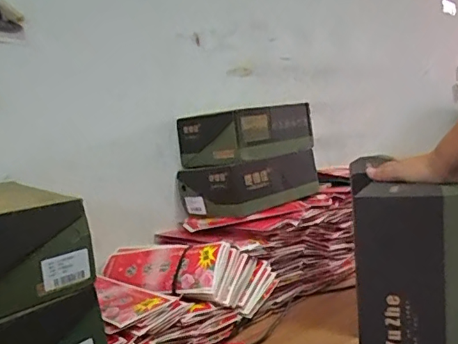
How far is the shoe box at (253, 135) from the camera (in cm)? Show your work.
Edges: (179, 145), (311, 125)
Real size ≈ 35.9 cm
Size in the image = sqrt((311 - 179)^2 + (145 - 125)^2) = 134 px
Focal length ≈ 500 px
Distance from the camera = focal length * real size / size in the image = 500 * 35.9 / 134 = 134.0 cm
